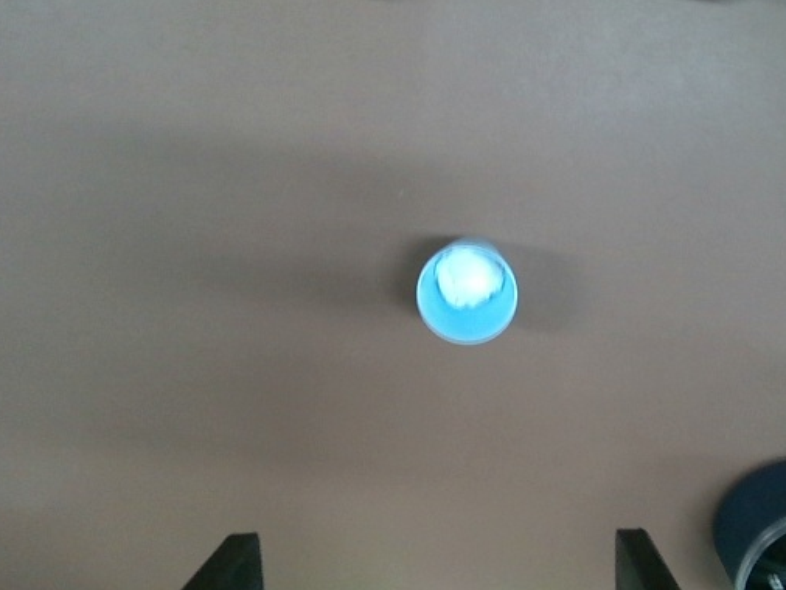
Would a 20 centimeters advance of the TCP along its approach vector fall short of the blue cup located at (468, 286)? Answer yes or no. yes
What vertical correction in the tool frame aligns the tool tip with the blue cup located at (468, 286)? up 4.6 centimeters
